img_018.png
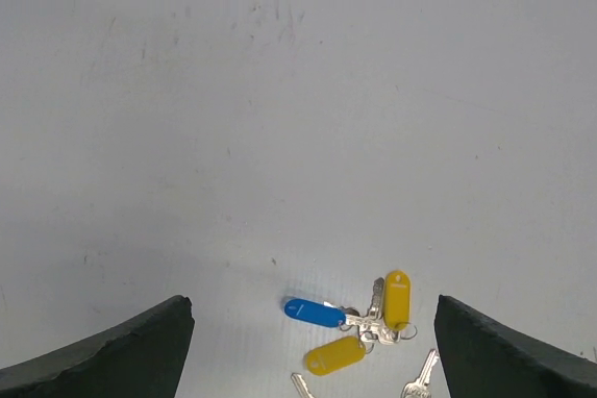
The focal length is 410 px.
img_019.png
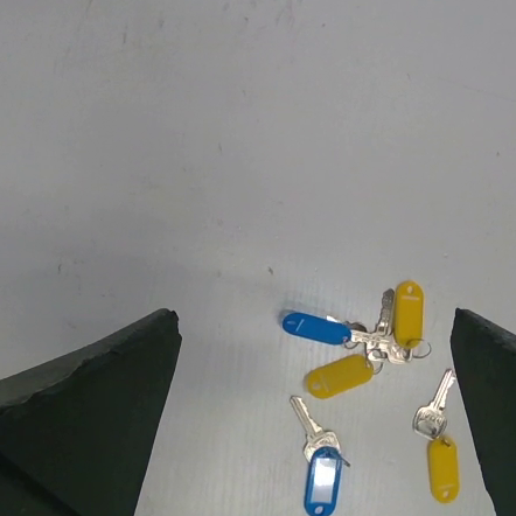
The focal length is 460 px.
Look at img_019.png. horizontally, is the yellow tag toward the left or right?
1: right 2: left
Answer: 1
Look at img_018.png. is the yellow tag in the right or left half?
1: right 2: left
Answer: 1
